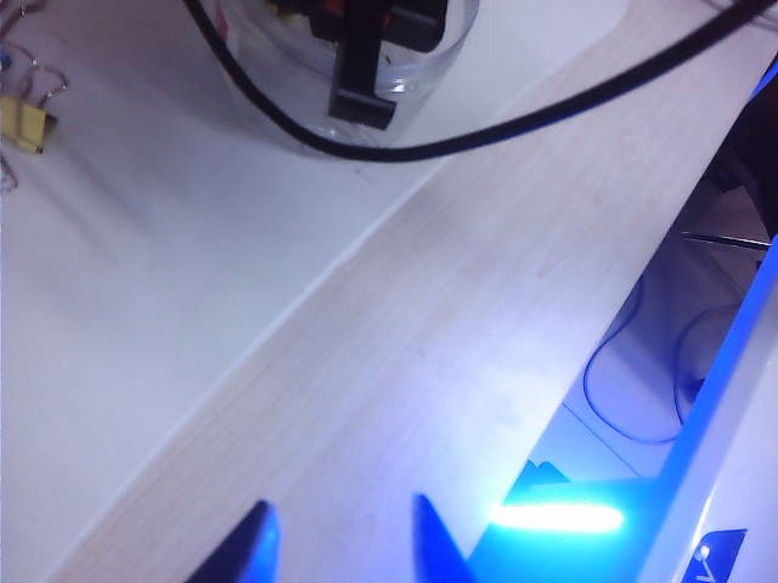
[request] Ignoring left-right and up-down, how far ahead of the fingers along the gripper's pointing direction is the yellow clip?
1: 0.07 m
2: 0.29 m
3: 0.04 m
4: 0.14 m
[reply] 4: 0.14 m
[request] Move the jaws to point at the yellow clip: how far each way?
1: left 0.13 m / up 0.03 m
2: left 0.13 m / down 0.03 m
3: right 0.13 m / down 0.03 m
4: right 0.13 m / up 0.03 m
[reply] 1: left 0.13 m / up 0.03 m
